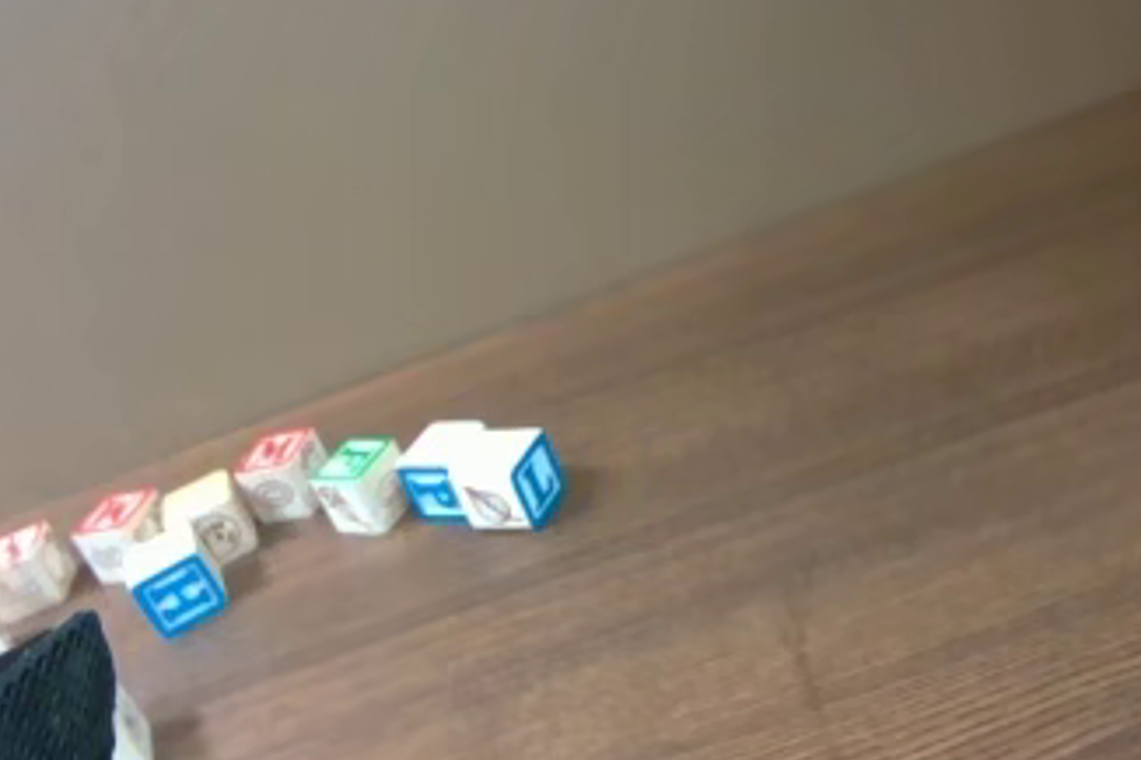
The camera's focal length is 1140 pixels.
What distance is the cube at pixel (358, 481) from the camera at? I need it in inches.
It's 18.9in away.
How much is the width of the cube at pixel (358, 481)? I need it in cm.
About 3.8cm.
